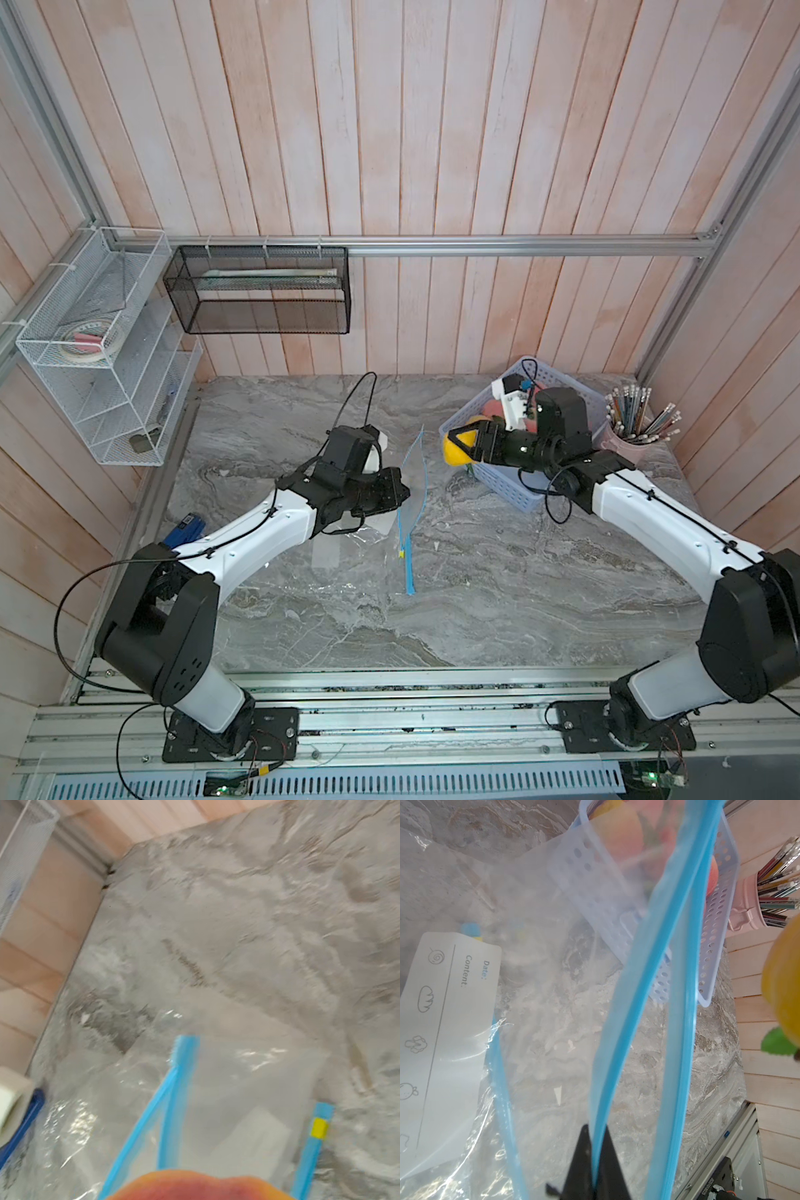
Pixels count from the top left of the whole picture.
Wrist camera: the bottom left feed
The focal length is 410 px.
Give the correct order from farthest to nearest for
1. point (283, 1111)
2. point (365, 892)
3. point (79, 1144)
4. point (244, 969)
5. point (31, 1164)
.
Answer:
point (31, 1164)
point (79, 1144)
point (244, 969)
point (365, 892)
point (283, 1111)

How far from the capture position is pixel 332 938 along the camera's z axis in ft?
1.27

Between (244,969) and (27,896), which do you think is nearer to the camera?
(244,969)

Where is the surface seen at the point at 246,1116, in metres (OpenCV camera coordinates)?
(0.042, 0.098, 0.368)

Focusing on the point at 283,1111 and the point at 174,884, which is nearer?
the point at 283,1111

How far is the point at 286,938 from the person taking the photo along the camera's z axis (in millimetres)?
424

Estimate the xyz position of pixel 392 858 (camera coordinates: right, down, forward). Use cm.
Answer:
(17.4, -11.9, 37.9)

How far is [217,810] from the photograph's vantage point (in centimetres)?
57.9

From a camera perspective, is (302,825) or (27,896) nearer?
(302,825)

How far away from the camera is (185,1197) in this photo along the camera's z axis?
0.273 feet

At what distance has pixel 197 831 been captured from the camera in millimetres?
619

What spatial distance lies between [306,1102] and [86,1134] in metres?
0.29

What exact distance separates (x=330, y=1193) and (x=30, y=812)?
633mm

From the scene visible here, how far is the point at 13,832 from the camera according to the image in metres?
0.63

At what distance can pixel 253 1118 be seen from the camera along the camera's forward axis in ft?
1.19

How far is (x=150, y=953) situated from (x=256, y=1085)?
26.9cm

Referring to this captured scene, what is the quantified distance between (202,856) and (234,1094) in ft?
1.10

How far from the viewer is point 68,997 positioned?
68.1 cm

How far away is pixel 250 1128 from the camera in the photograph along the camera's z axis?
0.36 metres

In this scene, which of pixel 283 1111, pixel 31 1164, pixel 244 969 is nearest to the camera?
pixel 283 1111

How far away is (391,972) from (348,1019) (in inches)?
1.88

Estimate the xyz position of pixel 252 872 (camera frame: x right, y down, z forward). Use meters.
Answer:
(0.062, -0.141, 0.498)

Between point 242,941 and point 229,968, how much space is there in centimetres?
3.2
